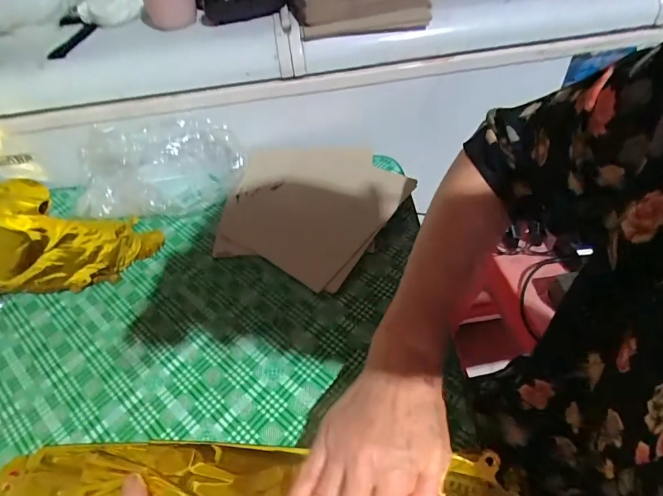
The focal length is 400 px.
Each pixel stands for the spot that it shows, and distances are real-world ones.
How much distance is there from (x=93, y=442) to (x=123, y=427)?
0.025 m

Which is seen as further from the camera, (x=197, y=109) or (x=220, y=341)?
(x=197, y=109)

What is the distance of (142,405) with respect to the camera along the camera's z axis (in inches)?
14.33

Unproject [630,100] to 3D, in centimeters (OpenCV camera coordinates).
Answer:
(18.7, -9.2, 25.1)

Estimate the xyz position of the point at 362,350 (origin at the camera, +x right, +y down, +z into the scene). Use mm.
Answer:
(29, 98, 383)

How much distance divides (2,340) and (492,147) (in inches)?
20.79

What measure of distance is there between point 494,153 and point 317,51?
28.8cm

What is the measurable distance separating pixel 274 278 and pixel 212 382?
0.405 feet

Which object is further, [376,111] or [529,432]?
[376,111]

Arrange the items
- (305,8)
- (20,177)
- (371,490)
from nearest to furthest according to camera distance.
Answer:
(371,490), (305,8), (20,177)

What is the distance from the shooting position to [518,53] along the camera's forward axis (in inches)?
21.51

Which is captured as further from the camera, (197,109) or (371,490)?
(197,109)

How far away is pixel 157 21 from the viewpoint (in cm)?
54.9

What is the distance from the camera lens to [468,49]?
535mm

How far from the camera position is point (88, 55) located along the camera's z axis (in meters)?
0.509

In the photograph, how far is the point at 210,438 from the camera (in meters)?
0.341

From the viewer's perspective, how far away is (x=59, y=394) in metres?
0.376

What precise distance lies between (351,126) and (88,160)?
0.359 meters

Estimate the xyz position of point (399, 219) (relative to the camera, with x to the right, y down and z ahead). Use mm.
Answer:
(83, -35, 492)

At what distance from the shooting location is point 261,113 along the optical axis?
0.570 m

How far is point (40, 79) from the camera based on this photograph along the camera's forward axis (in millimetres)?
490

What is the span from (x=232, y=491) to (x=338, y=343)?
150 mm

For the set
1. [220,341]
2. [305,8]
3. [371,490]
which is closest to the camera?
[371,490]
